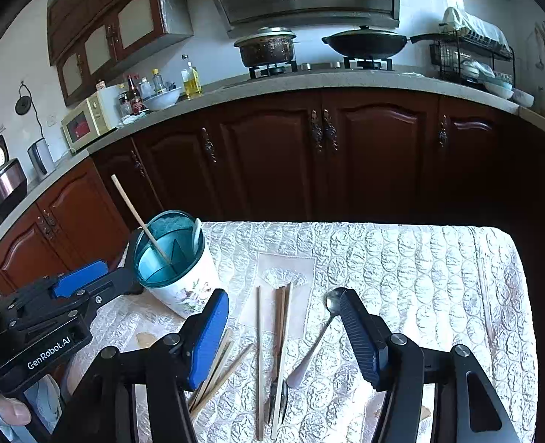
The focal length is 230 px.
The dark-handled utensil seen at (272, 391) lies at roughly 22.6 centimetres from the camera.
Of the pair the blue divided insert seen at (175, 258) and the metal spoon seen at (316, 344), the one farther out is the blue divided insert.
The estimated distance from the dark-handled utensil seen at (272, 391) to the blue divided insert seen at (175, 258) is 24.6 centimetres.
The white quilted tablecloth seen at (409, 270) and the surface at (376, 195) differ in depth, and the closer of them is the white quilted tablecloth seen at (409, 270).
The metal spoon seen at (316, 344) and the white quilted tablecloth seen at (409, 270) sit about 17.9 centimetres from each other.
